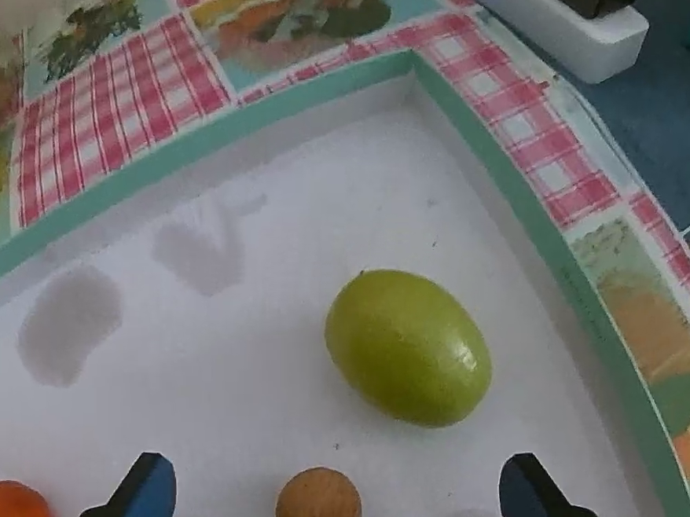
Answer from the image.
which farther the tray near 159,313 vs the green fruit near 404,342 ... The tray
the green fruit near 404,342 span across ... 4.9 centimetres
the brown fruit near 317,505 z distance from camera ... 13.1 centimetres
